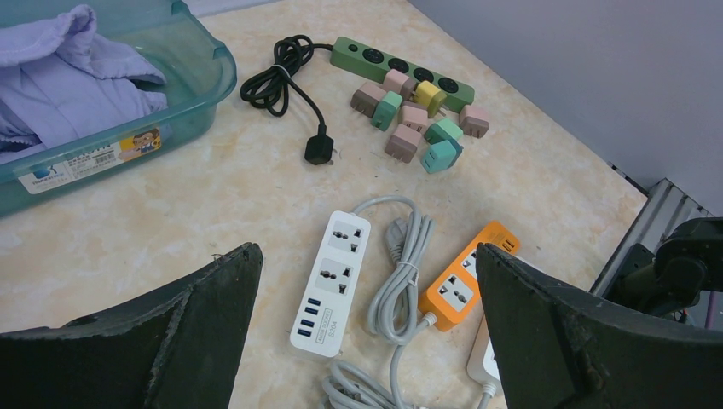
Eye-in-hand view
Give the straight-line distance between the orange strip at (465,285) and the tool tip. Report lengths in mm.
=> 300 mm
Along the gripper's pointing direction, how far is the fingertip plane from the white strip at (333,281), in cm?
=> 10.2 cm
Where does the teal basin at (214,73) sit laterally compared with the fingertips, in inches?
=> Left by 7.5 in
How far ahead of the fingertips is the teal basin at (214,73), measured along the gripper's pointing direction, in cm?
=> 33.4 cm
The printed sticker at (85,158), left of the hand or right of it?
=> Left
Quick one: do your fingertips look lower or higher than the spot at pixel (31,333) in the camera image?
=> Higher
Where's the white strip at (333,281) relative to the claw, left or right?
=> Left
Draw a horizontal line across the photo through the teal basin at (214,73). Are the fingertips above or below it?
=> Below
